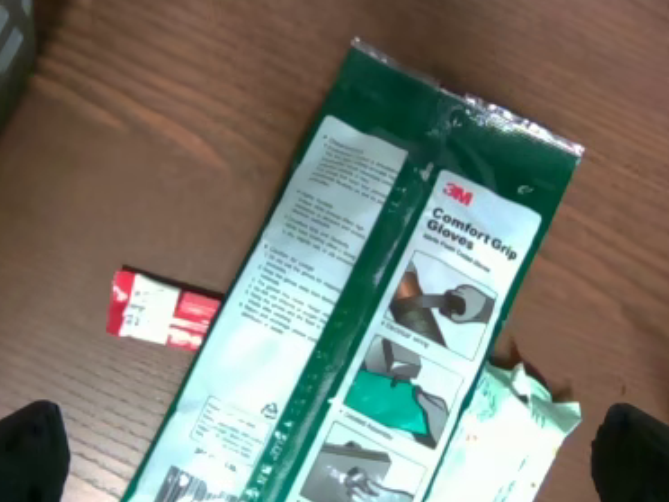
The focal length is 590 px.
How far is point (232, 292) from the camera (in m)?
0.297
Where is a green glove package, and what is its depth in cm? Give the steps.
Location: (295, 454)
Edge pixels: (229, 293), (469, 413)
Span in the image = sqrt((469 - 229)**2 + (413 - 293)**2) = 268 px
Actual span ~ 13.4 cm
Distance from the camera = focal length * actual span / span in the image = 590 * 13.4 / 268 = 29.5 cm
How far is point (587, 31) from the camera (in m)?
0.360
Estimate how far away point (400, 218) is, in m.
0.304
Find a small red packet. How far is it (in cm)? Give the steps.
Location: (164, 312)
Edge pixels: (110, 299), (210, 324)
Span in the image = sqrt((210 - 110)**2 + (324 - 299)**2) = 103 px
Actual span ~ 5.3 cm
Distance from the camera = focal length * actual span / span in the image = 590 * 5.3 / 103 = 30.4 cm
